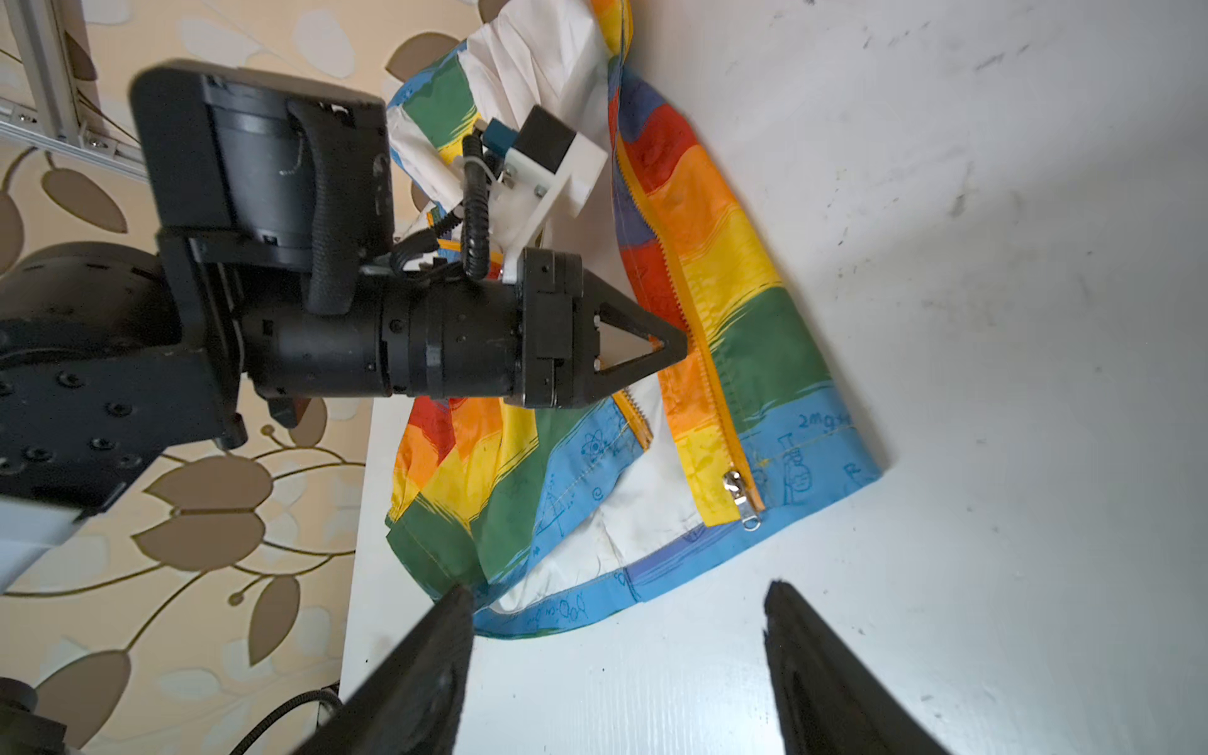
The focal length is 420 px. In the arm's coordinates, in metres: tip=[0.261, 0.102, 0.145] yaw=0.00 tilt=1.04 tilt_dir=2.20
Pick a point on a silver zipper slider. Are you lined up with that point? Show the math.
Silver zipper slider: pixel (741, 497)
Where the gripper would land if lowered vertically: (837, 557)
Offset right in the image ≈ -0.040 m
Offset up in the image ≈ 0.024 m
Image right, in the arm's axes = (cos(yaw), sin(yaw)) = (cos(0.00), sin(0.00)) = (1.000, 0.000)
Image up, in the arm's axes = (-sin(yaw), cos(yaw)) = (0.000, 1.000)
Move = offset right × image right + offset up × image up = -0.040 × (1.000, 0.000) + 0.024 × (0.000, 1.000) = (-0.040, 0.024) m
Goal = tip + move = (0.261, 0.102) + (-0.040, 0.024) = (0.221, 0.126) m
Distance to move = √((-0.040)² + 0.024²) = 0.047 m
Lined up (within 0.02 m)? 0.047 ≥ 0.02, so no
